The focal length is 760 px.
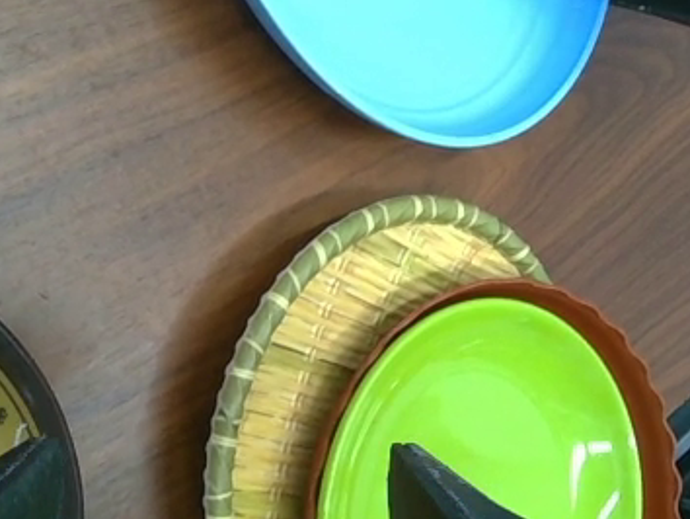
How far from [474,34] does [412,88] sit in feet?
0.136

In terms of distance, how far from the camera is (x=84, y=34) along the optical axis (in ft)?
0.684

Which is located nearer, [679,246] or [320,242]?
[320,242]

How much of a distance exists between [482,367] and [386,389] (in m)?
0.046

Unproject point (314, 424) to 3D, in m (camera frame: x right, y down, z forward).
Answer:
(-0.010, 0.054, 0.245)

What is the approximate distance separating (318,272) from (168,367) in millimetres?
54

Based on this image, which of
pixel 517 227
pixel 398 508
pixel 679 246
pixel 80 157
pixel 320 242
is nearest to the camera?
pixel 398 508

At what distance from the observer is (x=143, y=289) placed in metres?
0.218

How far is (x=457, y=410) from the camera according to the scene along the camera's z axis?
27.1 cm

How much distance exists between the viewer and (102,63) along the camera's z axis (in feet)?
0.695

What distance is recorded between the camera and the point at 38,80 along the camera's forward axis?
200mm

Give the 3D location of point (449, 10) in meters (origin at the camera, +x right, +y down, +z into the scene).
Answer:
(0.037, -0.091, 0.294)

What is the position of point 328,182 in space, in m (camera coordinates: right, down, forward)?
(-0.006, -0.026, 0.265)

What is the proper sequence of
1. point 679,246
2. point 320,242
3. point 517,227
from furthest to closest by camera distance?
1. point 679,246
2. point 517,227
3. point 320,242

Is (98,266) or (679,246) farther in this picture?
(679,246)

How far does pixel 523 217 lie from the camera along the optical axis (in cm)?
33.5

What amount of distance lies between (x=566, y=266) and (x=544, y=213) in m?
0.029

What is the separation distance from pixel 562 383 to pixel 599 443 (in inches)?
1.20

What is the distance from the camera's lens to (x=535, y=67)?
30.9cm

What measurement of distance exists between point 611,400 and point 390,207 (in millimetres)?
122

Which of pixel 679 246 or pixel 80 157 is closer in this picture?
pixel 80 157

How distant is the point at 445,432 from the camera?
0.882 ft

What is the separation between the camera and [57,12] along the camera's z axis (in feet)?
0.668
